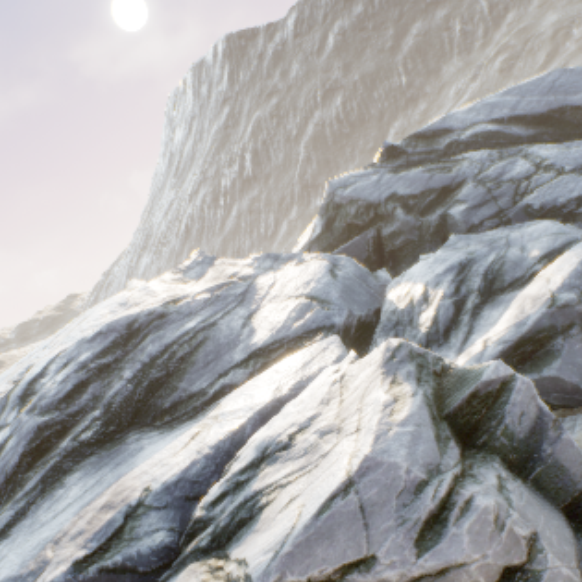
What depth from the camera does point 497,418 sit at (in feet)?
26.1

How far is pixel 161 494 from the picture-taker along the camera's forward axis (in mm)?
10105

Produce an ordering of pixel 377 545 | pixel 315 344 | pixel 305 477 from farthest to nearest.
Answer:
pixel 315 344 → pixel 305 477 → pixel 377 545

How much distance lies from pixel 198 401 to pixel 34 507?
4444 mm

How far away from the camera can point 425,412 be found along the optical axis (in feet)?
23.9

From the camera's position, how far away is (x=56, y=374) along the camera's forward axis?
1677cm

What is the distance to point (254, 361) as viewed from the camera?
14.6m

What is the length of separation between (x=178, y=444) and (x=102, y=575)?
10.8 ft

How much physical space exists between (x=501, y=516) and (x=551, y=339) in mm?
6899

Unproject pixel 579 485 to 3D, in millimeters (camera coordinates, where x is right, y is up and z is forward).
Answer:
(3952, -2689, 7921)

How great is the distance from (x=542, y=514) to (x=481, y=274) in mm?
9100

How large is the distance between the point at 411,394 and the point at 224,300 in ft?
36.5

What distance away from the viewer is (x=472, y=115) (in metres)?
24.1

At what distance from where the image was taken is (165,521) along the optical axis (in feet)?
31.2

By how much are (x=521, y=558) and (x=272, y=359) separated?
915 centimetres

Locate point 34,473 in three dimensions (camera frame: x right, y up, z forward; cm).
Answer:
(-618, -443, 1360)

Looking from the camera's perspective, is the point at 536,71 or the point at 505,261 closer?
the point at 505,261

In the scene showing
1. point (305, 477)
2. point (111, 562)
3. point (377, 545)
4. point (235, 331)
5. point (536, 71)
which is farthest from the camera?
point (536, 71)

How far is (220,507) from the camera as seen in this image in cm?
878

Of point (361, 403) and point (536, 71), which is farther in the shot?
point (536, 71)

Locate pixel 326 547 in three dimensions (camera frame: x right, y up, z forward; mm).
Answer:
(376, -2773, 6051)

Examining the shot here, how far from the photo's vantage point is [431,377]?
28.6 feet

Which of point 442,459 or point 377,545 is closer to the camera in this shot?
point 377,545
